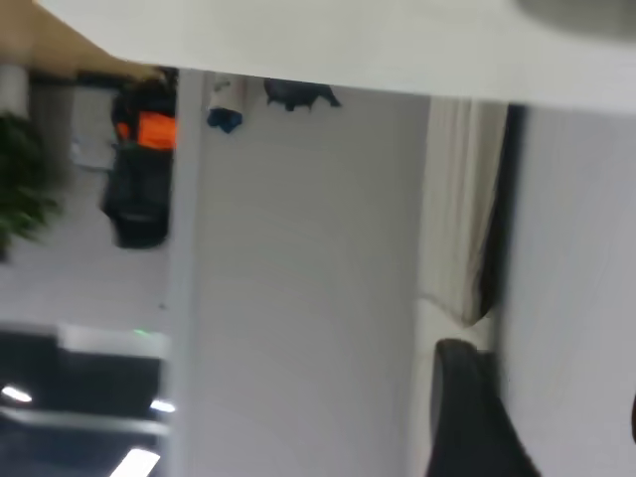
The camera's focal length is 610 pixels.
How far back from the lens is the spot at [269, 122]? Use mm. Depth: 1503 mm.
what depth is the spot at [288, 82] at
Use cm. The spot at [288, 82] sits about 141.4 cm away.
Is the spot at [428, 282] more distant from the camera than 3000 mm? No.
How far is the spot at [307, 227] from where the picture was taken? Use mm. Depth: 1544 mm.
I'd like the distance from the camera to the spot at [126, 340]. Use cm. It's about 497.6 cm away.
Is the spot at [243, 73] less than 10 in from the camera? No.
